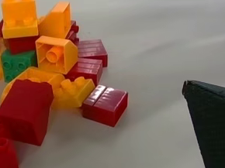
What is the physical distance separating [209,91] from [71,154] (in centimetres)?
14.4

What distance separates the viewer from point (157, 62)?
0.330 meters

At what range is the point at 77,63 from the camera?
28.7 centimetres

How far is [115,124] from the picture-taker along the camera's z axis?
0.245m

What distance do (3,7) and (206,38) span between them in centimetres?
23.7

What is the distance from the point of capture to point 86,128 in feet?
0.793

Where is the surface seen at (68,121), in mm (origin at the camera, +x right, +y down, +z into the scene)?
(-36, 31, 248)

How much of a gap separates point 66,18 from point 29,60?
0.065 m

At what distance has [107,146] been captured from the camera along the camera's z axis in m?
0.226

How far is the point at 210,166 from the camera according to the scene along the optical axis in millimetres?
94

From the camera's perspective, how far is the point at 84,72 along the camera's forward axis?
0.897ft

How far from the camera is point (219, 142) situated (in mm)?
87

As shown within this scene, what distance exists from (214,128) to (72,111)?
0.181 metres

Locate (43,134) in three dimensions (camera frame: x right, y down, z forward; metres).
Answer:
(-0.051, 0.039, 0.226)

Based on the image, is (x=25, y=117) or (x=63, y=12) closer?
(x=25, y=117)

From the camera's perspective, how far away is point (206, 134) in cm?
9.5

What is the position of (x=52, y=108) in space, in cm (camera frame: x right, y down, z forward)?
(-5.1, 2.1, 26.0)

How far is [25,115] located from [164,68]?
162mm

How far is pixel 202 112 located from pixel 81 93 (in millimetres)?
162
